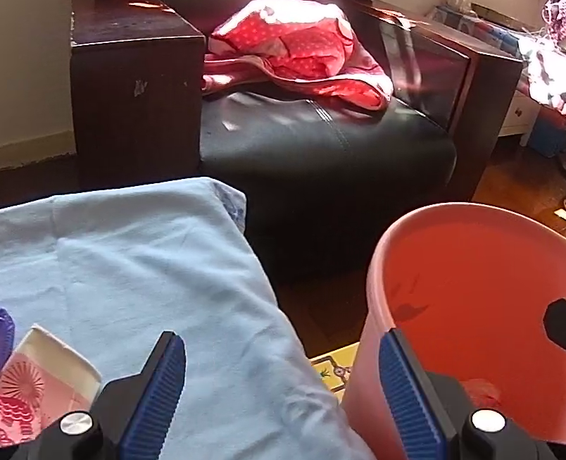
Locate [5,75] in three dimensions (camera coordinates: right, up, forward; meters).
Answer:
(-0.785, 0.436, 0.991)

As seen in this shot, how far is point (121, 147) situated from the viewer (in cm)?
56.3

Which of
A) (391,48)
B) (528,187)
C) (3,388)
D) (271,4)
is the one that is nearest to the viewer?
(3,388)

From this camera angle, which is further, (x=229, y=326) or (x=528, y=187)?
(x=528, y=187)

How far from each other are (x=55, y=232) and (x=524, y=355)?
1.343 feet

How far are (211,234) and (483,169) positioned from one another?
86.9 cm

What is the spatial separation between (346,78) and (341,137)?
15.4cm

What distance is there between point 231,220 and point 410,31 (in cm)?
78.9

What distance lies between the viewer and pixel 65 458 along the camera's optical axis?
0.208ft

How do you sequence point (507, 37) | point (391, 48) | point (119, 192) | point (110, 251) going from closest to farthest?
1. point (110, 251)
2. point (119, 192)
3. point (391, 48)
4. point (507, 37)

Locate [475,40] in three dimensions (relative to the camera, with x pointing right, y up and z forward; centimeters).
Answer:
(45.1, 44.4, 87.8)

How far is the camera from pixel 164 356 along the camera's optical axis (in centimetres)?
10.4

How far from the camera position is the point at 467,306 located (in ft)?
1.216

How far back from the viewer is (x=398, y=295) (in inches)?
13.71

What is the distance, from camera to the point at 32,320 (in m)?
0.233

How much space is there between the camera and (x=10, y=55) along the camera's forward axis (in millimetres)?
962

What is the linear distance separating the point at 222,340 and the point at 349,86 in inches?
28.69

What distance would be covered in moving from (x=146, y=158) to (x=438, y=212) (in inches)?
16.79

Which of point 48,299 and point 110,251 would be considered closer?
point 48,299

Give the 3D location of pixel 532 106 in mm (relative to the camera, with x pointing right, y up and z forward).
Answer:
(1112, 549, 1651)

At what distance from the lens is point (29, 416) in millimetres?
163

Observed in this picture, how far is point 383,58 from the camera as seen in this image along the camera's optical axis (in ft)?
3.285

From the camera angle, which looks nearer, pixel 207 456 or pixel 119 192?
pixel 207 456
